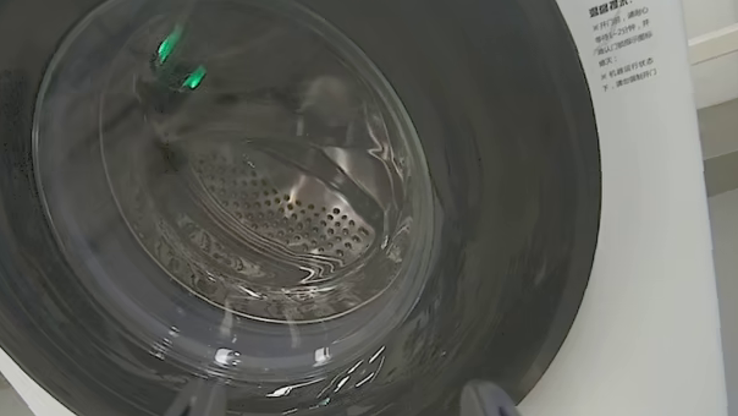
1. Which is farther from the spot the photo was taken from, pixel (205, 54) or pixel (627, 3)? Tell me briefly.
Probably pixel (205, 54).
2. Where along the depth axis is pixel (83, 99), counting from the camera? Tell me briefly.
The depth is 41.8 centimeters.
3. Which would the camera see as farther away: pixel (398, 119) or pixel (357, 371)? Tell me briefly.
Pixel (357, 371) lies farther out.
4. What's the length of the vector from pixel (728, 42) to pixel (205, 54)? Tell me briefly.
The distance is about 98.9 centimeters.
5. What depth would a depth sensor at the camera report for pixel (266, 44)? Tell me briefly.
Pixel (266, 44) sits about 38.9 centimeters away.
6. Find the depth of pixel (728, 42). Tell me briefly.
It's 108.0 centimeters away.
